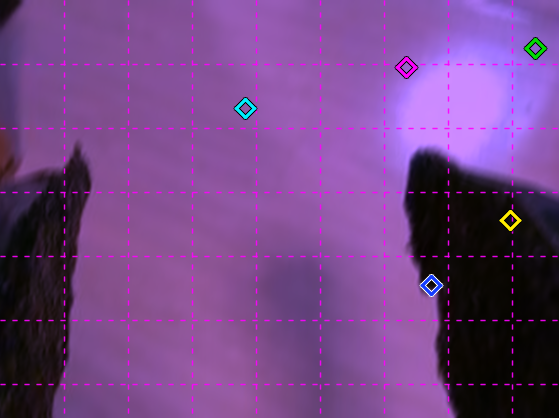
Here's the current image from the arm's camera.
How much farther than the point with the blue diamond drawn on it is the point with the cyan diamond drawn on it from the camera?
around 73.2 centimetres
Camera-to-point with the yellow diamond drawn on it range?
around 8.3 centimetres
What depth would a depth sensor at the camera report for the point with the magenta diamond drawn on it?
around 86.0 centimetres
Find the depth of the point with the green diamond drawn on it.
around 87.0 centimetres
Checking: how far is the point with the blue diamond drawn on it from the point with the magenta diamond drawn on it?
around 78.6 centimetres
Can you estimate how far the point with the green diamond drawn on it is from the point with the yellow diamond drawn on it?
around 85.8 centimetres
